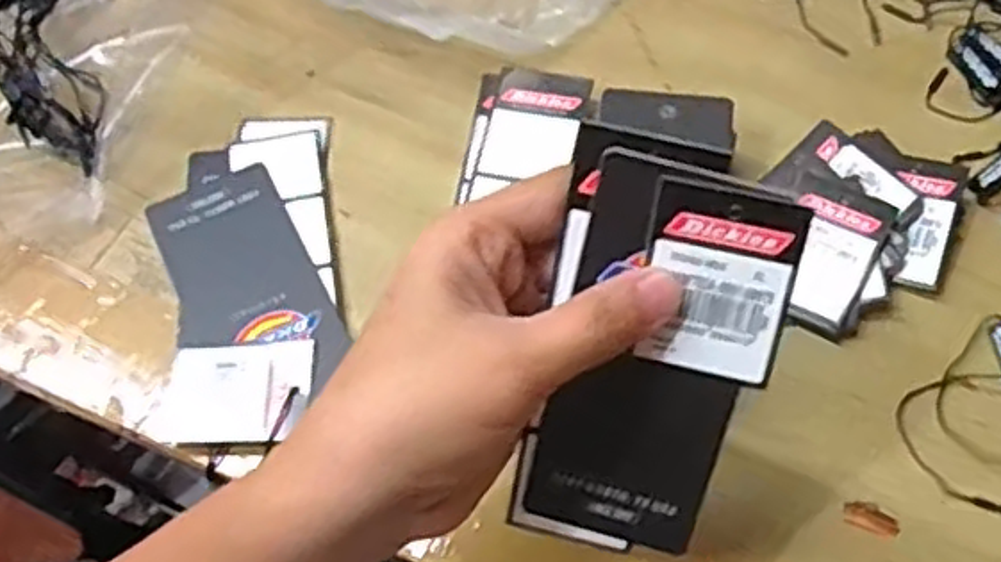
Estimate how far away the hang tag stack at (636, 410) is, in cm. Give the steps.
Opposite edges: (697, 163), (600, 547)
Actual size ≈ 10.6 cm
Apparent size = √((697 − 600)² + (547 − 163)²) = 396 px
Focal length ≈ 1010 px
Distance = focal length × actual size ÷ apparent size = 1010 × 10.6 ÷ 396 = 27.0 cm
